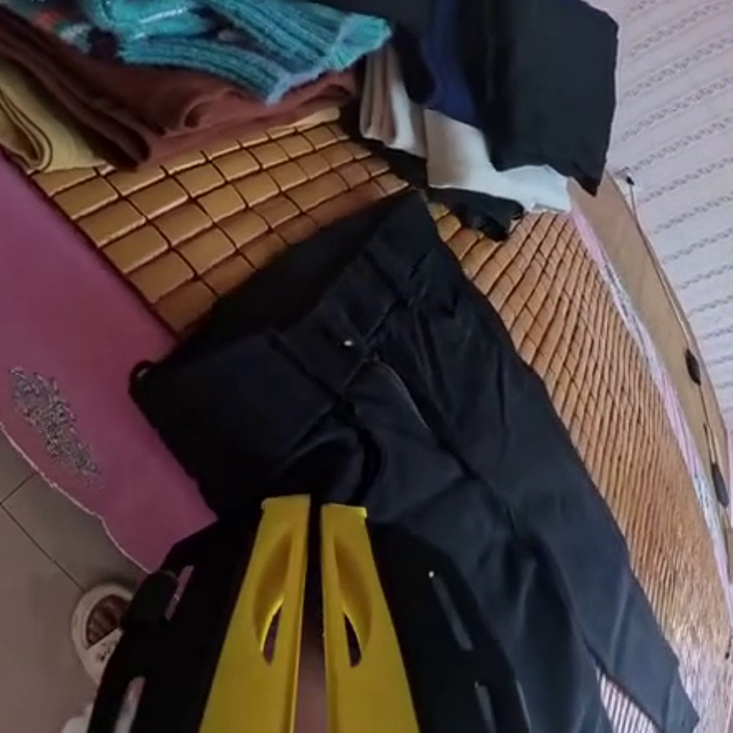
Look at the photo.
Distance between the spot at pixel [291, 233] and the spot at pixel [98, 128] please
A: 15.8 cm
B: 28.1 cm
C: 8.9 cm
Answer: A: 15.8 cm
Pick the nearer of the spot at pixel [619, 354] and the spot at pixel [320, 78].
A: the spot at pixel [619, 354]
B: the spot at pixel [320, 78]
Answer: B: the spot at pixel [320, 78]
how far away is the spot at pixel [596, 360] from the camera in this shot
A: 70.8 cm
B: 149.1 cm
C: 102.7 cm
Answer: A: 70.8 cm
what's the real distance the spot at pixel [619, 354] to the spot at pixel [642, 282]
A: 108.8 cm
B: 60.4 cm
C: 33.5 cm
Answer: B: 60.4 cm
depth from camera for the spot at pixel [266, 224]
A: 18.6 cm
B: 34.0 cm
C: 10.1 cm
Answer: B: 34.0 cm
From the spot at pixel [596, 360], how far is the spot at pixel [320, 78]?
A: 218.9 cm
B: 427.1 cm
C: 112.2 cm
D: 57.5 cm
Answer: D: 57.5 cm
